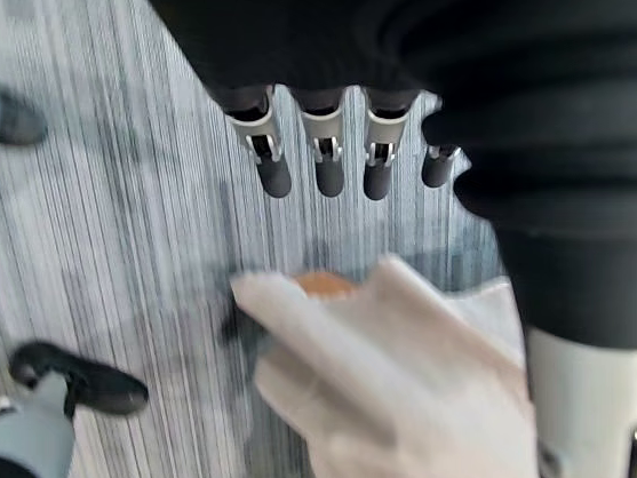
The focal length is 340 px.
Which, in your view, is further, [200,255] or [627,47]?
[200,255]

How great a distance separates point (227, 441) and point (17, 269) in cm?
46.6

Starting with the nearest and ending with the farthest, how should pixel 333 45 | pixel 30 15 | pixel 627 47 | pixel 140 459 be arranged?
pixel 627 47
pixel 333 45
pixel 30 15
pixel 140 459

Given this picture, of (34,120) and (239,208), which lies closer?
(34,120)

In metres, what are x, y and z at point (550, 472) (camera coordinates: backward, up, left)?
(-0.076, -0.055, -0.055)

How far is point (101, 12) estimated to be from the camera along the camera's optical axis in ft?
1.783

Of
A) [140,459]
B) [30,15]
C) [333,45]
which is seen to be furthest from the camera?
[140,459]

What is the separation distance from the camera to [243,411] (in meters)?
0.697

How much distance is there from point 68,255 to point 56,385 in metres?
0.188

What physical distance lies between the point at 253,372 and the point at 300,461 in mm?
257

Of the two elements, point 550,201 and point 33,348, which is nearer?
point 550,201

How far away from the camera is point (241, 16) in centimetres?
7.1

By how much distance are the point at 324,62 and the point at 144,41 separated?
620 millimetres

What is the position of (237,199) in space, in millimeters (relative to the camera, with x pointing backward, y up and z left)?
(-653, 72, 149)

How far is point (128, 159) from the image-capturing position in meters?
0.578

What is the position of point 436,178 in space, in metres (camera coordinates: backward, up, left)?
(-0.175, 0.031, -0.061)

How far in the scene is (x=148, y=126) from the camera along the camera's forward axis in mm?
585

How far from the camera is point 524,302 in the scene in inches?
2.65

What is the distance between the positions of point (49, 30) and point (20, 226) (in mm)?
283

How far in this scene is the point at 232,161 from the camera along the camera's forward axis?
2.111ft

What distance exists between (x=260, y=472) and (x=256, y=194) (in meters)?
0.579

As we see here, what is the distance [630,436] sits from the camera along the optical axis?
0.061 metres

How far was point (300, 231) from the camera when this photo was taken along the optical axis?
71.7cm
